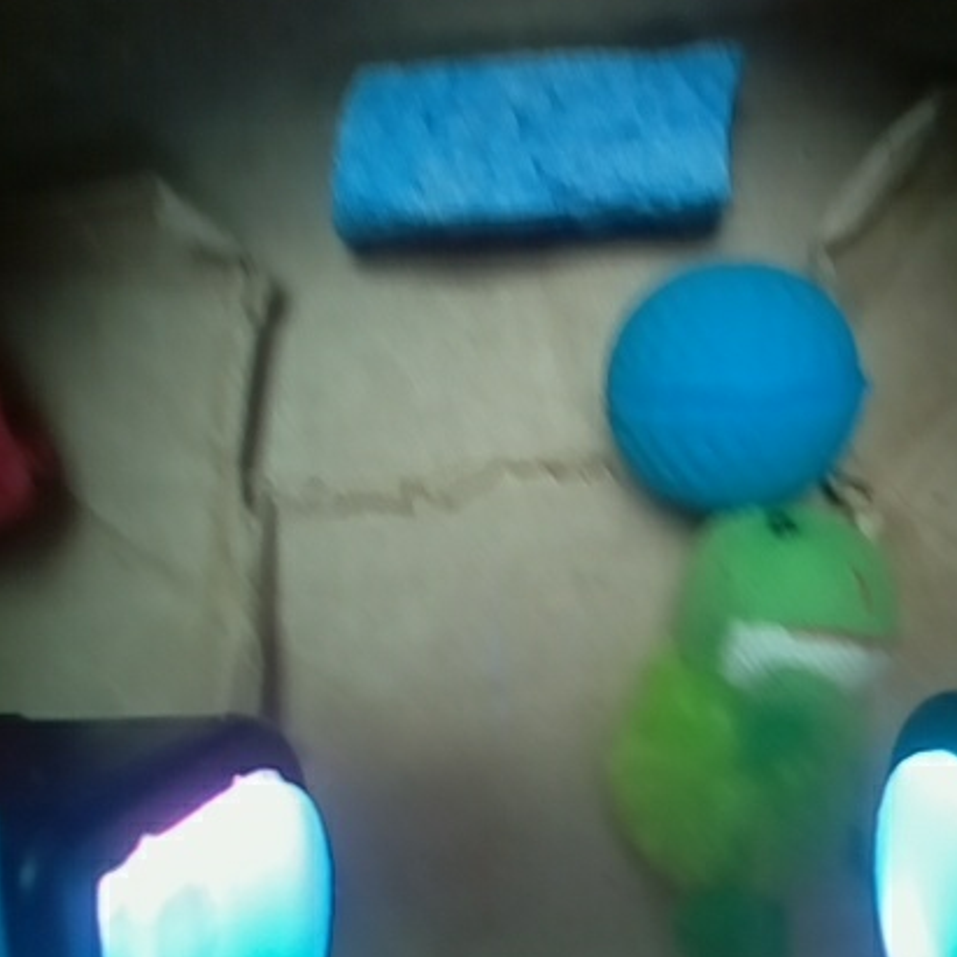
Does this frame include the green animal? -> yes
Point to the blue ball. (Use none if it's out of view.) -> 739,387
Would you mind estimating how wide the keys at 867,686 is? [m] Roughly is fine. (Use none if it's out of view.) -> none
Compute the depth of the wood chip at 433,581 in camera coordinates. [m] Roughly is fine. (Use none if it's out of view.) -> none
